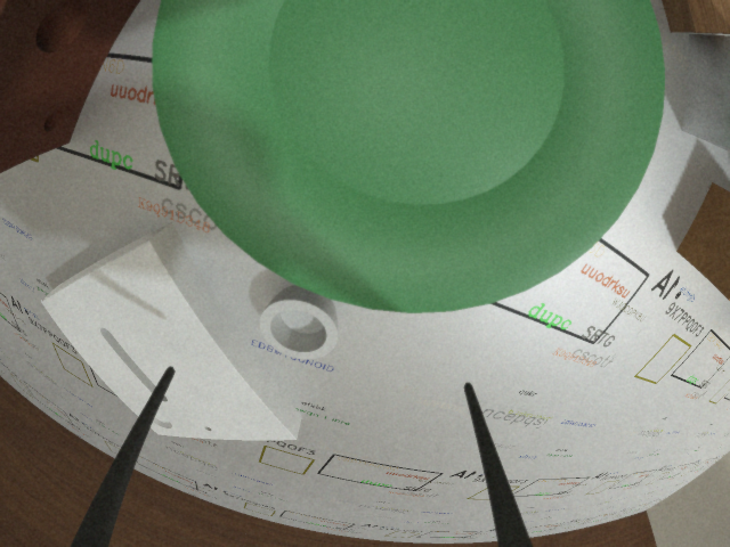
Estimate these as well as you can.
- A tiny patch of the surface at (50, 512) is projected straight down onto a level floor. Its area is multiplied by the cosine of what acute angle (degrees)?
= 90
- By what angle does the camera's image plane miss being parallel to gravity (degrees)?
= 57
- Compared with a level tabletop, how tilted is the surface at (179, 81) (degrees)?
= 16
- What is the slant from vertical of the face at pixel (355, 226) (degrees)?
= 63
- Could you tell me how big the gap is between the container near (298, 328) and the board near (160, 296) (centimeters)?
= 2.2
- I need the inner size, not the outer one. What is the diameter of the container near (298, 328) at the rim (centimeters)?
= 2.2
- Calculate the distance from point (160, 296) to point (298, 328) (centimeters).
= 6.0
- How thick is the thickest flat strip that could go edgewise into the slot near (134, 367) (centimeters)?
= 1.0
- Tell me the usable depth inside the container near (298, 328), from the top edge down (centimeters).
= 1.0
